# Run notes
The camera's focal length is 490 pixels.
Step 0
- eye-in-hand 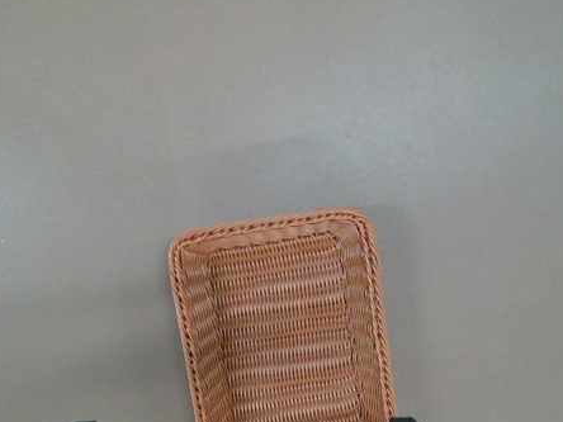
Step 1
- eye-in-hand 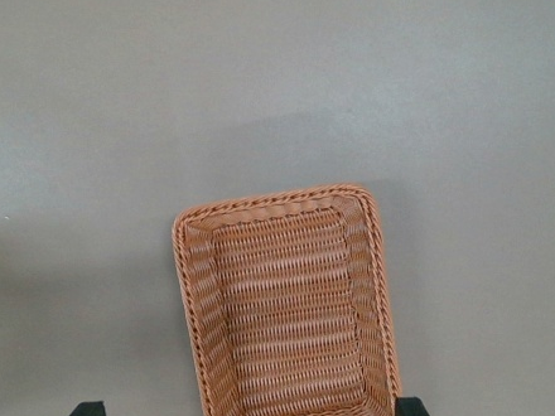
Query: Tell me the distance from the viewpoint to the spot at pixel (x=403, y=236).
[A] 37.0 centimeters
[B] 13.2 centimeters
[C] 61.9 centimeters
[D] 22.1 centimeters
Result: [C]
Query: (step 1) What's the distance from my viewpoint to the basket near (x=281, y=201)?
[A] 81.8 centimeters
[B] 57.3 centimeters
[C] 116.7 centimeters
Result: [B]
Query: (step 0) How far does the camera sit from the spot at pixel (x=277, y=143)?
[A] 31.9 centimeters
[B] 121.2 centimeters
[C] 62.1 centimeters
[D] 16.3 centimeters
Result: [C]
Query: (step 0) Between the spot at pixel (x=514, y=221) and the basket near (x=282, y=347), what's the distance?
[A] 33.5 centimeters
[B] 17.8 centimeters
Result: [A]
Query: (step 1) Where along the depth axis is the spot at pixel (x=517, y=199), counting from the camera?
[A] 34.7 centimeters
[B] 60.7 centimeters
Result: [B]
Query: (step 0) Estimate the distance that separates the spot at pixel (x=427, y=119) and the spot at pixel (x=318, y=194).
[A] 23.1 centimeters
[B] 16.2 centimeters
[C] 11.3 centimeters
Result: [B]
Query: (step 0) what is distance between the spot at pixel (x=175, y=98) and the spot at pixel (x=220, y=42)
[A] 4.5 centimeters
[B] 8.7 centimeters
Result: [B]
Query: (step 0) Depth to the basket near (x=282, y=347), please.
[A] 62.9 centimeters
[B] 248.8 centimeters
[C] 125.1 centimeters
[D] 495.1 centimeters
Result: [A]
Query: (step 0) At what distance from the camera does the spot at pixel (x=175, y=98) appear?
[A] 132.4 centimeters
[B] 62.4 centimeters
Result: [B]
